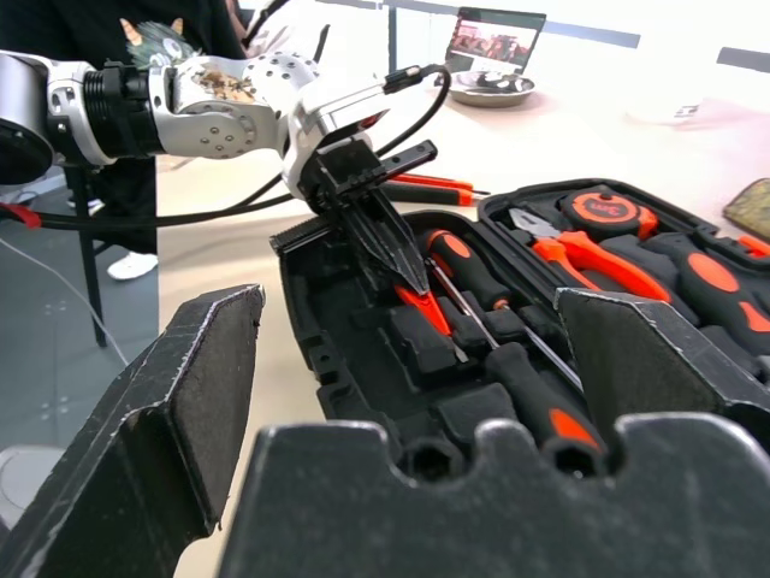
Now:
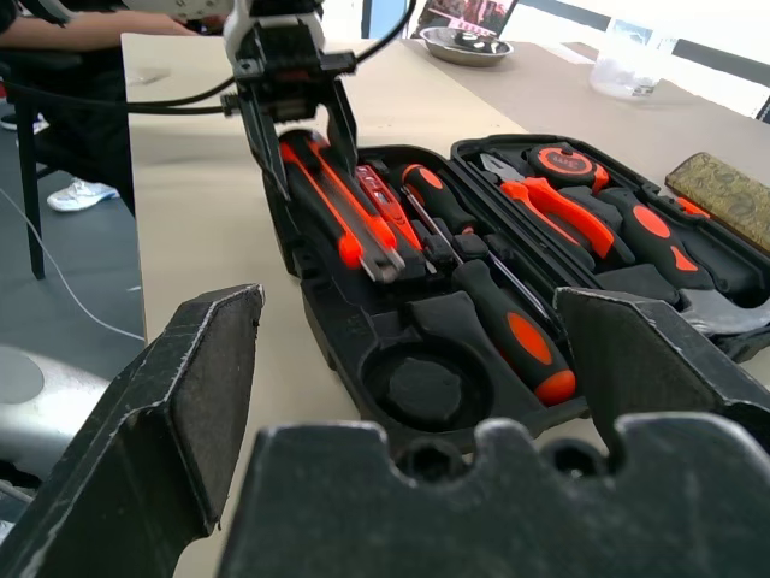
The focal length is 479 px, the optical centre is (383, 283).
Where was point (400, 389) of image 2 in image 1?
hidden
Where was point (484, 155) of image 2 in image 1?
[514, 211]
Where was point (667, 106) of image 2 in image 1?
[715, 123]
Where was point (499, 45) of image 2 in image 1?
[524, 82]
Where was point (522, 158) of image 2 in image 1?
[557, 208]
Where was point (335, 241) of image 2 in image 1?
moved
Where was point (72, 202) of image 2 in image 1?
[130, 271]
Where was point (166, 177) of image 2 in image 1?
[189, 269]
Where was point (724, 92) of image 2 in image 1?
out of view
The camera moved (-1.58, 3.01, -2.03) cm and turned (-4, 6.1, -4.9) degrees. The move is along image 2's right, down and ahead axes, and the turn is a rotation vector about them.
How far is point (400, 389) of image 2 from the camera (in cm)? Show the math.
In image 1: hidden, so can't triangulate
Depth ≈ 20.3 cm
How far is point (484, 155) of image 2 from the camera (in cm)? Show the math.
In image 1: (514, 211)
Lens distortion: small
With the camera's turn undone = (514, 211) rotated by (4, -6.1, 4.9) degrees = (469, 188)
Shift in y = 188 - 155 = 33 px
Pixels from centre = 188 - 283 = -95 px
Depth = (focal length × move down - pixels from centre × move ahead) / shift = (479 × 3.01 - (-95) × (-2.03)) / 33 = (1441.79 - 192.85) / 33 = 1248.94 / 33 = 37.8 cm
